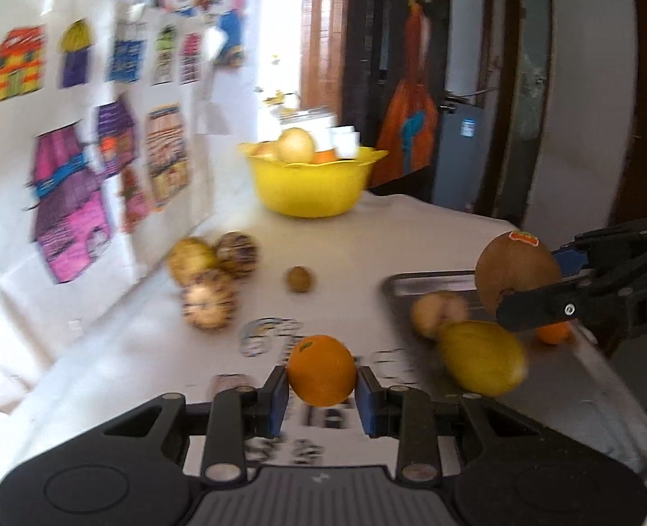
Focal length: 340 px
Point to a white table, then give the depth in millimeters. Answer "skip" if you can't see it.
(x=409, y=234), 476 millimetres

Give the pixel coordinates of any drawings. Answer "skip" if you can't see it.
(x=74, y=207)

